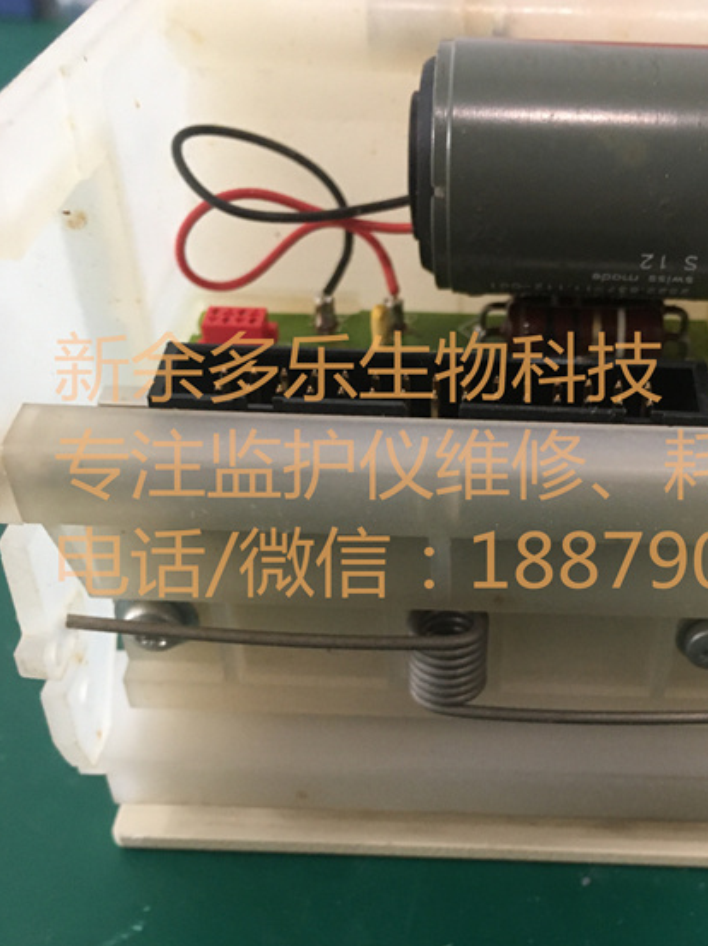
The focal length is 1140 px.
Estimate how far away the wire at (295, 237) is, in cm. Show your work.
Endpoints: (180, 225), (410, 235)
Actual size ~ 2.2 cm
Size in the image = sqrt((410 - 180)**2 + (235 - 225)**2) = 230 px
Distance = focal length * actual size / size in the image = 1140 * 2.2 / 230 = 10.9 cm
